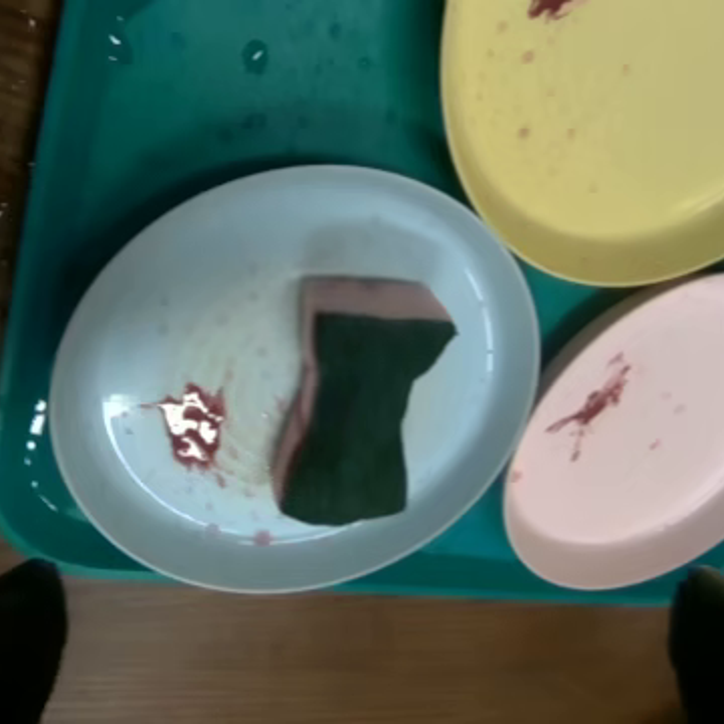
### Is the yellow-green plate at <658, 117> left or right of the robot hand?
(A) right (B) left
A

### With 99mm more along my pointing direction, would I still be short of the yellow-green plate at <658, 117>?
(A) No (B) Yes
B

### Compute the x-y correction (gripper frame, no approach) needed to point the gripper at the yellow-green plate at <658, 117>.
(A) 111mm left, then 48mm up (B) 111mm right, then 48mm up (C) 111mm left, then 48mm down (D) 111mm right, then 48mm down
B

